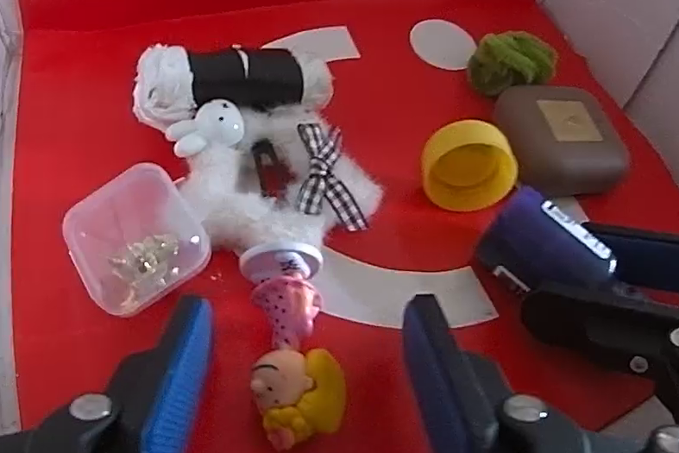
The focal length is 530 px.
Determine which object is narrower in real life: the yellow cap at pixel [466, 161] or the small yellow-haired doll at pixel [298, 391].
The small yellow-haired doll.
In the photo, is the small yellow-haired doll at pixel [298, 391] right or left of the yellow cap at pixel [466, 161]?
Left.
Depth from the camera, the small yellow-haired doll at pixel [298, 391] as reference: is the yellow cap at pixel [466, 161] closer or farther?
Farther.
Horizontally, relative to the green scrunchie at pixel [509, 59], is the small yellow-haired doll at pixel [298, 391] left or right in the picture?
Left.
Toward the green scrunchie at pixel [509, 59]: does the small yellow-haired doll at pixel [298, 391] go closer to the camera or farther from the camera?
Farther.
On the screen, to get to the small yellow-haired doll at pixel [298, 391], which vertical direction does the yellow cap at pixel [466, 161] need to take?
Down.
